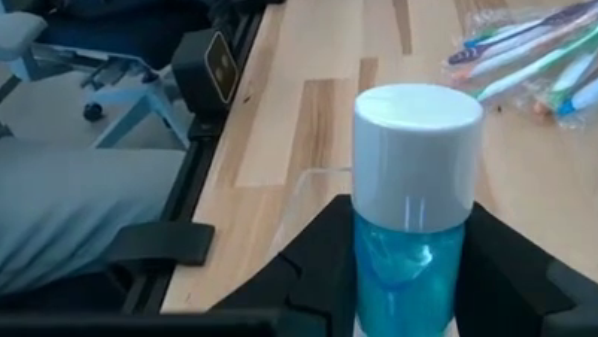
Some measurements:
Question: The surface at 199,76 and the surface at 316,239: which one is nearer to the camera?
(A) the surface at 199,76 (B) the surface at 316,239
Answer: B

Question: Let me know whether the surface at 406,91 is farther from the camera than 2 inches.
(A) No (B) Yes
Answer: B

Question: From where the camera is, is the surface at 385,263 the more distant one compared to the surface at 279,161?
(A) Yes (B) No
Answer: B

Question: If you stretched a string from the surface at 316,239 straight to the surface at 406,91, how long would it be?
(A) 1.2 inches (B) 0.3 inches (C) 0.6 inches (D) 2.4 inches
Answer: A

